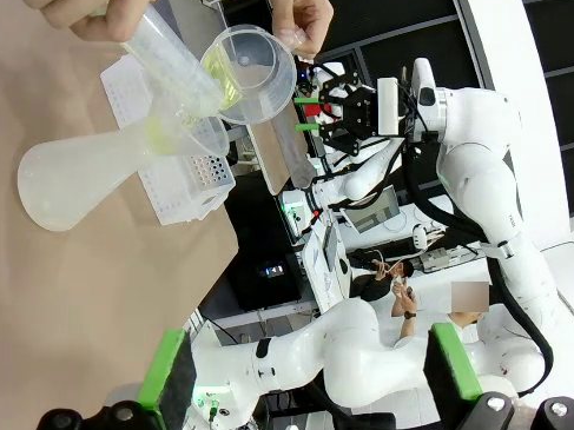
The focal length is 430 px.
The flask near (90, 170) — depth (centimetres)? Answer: 40.8 cm.
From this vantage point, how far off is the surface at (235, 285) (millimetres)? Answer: 3020 mm.
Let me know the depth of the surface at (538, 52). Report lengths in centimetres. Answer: 391.4 cm.
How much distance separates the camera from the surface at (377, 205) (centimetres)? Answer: 283.4 cm.
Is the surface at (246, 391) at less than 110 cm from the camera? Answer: Yes.
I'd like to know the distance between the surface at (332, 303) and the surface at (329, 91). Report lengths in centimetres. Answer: 161.7 cm.
